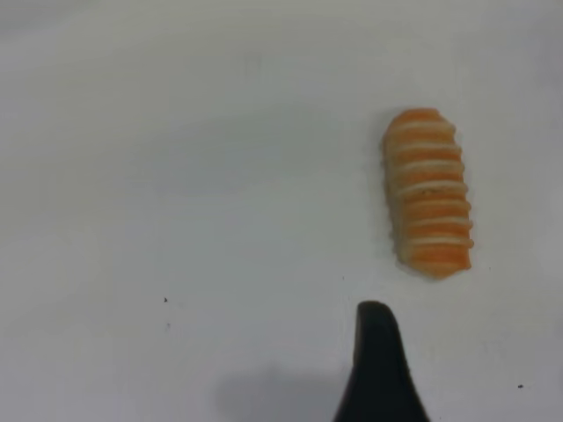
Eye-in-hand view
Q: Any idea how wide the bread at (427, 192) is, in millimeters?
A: About 67 millimeters.
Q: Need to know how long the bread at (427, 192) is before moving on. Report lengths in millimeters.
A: About 149 millimeters.
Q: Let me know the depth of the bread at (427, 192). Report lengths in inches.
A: About 17.4 inches.
